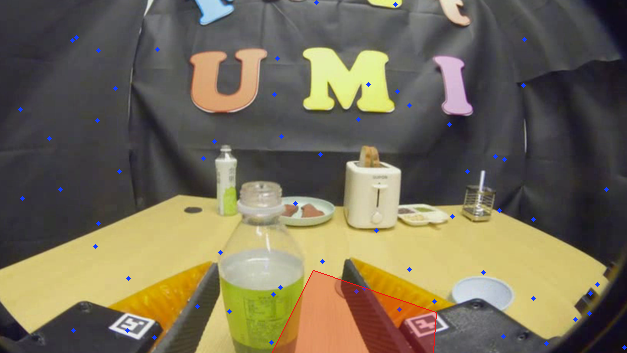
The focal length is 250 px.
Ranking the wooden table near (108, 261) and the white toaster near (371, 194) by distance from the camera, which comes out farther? the white toaster
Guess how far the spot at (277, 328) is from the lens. 14.1 cm
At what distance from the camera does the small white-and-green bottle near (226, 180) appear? 65.9 cm
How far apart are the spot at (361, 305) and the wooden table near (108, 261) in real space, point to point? 42.5 cm
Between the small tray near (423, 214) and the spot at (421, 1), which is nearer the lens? the small tray near (423, 214)
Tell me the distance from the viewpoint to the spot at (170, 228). 51.0 cm
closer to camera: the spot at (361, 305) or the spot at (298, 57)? the spot at (361, 305)
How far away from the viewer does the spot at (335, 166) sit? 88.7 cm
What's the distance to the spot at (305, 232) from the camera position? 56.5 cm
